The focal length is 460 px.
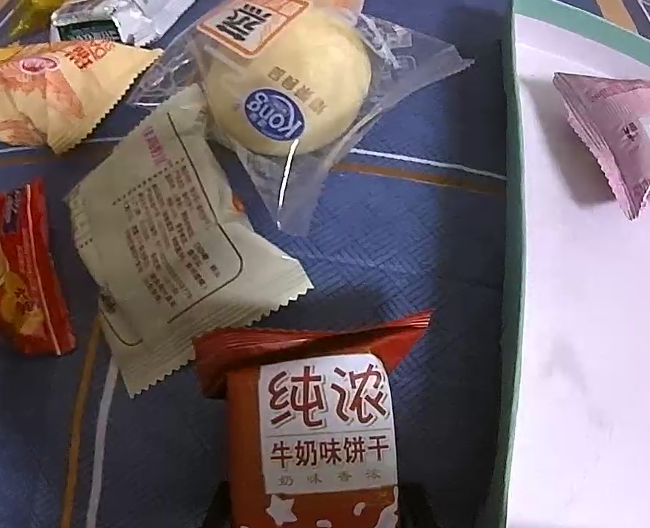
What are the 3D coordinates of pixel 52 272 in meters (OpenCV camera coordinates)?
(-0.093, -0.002, 0.137)

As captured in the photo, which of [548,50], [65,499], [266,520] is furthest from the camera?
[548,50]

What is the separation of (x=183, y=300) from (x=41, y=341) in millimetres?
53

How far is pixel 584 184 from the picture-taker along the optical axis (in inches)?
5.95

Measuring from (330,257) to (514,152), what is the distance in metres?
0.07

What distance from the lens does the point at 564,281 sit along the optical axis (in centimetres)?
13.5

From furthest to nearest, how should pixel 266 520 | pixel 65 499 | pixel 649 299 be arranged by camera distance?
pixel 649 299, pixel 65 499, pixel 266 520

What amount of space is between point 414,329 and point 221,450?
63mm

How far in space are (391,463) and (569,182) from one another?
0.12m

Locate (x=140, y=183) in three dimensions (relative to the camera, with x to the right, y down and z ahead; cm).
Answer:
(-5.6, -2.7, 13.2)

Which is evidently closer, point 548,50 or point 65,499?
point 65,499

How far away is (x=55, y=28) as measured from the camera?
0.19 metres

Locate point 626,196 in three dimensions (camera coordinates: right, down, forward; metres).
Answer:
(0.102, -0.029, 0.132)

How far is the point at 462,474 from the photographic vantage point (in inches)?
4.45

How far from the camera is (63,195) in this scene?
15.7 cm

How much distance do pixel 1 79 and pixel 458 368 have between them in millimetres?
202

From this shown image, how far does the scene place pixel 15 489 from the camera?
0.11 meters

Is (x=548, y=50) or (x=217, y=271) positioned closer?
(x=217, y=271)

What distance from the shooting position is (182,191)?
12.8cm

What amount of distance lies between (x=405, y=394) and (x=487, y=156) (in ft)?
0.30

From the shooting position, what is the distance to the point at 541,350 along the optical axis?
125 millimetres

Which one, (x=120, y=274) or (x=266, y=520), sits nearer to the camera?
(x=266, y=520)

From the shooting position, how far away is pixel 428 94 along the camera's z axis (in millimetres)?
171
